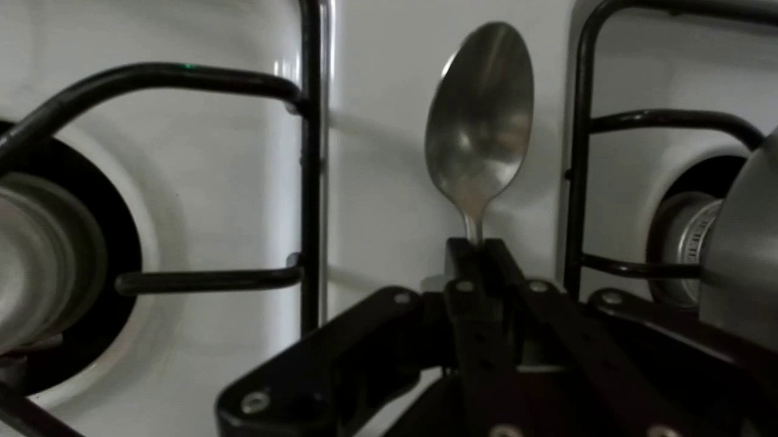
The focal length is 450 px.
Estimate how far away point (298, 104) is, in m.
0.15
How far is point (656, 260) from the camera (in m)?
0.24
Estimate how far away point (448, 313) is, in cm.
11.1
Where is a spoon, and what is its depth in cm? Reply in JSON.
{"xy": [482, 112], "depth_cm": 16.0}
